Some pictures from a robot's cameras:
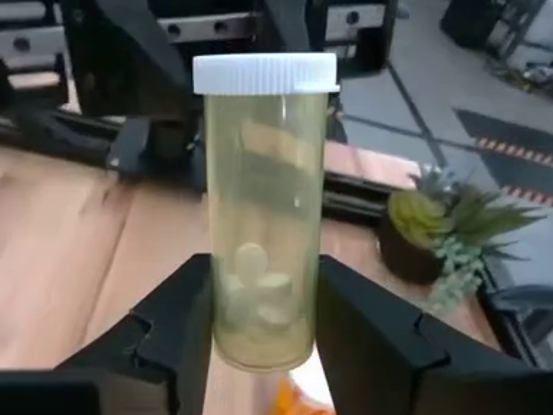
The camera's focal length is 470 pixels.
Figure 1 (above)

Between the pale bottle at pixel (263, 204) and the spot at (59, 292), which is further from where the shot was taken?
the spot at (59, 292)

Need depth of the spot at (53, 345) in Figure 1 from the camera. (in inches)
13.3 inches

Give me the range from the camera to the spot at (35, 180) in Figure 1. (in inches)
17.9 inches

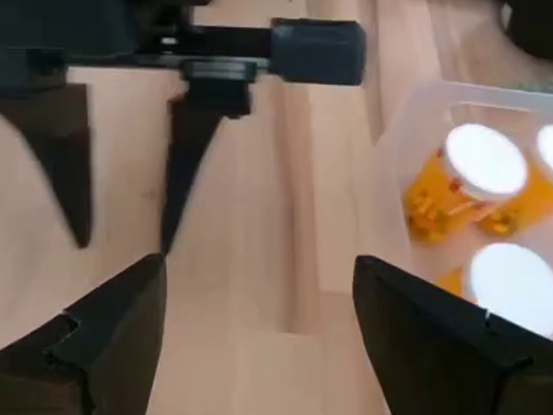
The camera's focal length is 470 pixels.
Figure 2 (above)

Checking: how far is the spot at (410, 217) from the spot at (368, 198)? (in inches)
1.1 inches

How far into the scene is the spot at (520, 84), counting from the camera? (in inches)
15.9 inches

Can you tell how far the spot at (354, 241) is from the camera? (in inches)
11.7 inches

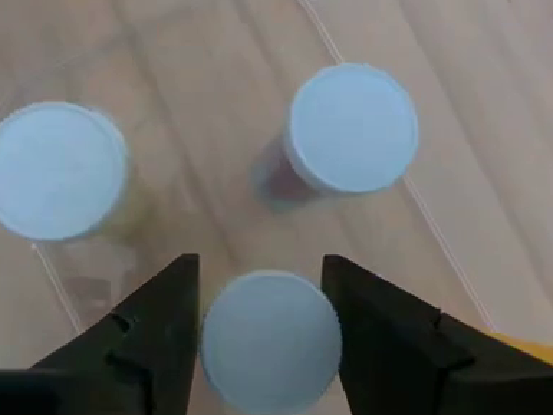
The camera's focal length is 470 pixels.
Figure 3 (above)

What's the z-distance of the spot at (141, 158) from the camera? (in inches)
5.9 inches

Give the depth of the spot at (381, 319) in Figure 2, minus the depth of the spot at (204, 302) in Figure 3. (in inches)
-2.1 inches

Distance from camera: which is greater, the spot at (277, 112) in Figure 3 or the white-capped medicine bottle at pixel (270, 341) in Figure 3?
the spot at (277, 112) in Figure 3

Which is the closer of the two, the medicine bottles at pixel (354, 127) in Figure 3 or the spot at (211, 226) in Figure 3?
the medicine bottles at pixel (354, 127) in Figure 3

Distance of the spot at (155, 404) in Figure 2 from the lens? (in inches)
8.9 inches

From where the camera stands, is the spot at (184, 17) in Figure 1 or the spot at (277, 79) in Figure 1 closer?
the spot at (277, 79) in Figure 1

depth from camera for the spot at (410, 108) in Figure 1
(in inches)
118.9 inches

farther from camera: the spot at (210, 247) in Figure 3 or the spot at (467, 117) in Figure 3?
the spot at (467, 117) in Figure 3

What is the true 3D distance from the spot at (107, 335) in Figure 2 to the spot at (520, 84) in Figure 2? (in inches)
16.7 inches

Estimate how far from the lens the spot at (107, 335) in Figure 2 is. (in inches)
2.6 inches

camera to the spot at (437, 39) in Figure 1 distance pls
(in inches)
171.4 inches

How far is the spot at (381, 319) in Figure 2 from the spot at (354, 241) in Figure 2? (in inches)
8.0 inches

